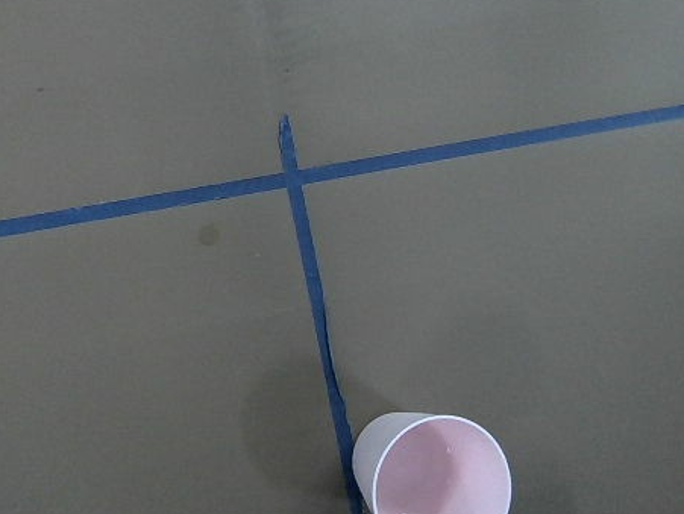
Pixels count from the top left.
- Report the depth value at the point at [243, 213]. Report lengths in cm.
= 44.0
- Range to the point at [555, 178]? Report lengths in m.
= 0.493
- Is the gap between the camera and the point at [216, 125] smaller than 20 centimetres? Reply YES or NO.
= NO
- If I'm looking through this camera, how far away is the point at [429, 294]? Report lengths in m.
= 0.465
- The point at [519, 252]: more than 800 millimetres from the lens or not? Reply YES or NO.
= NO
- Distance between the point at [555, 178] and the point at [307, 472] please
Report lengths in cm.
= 25.8
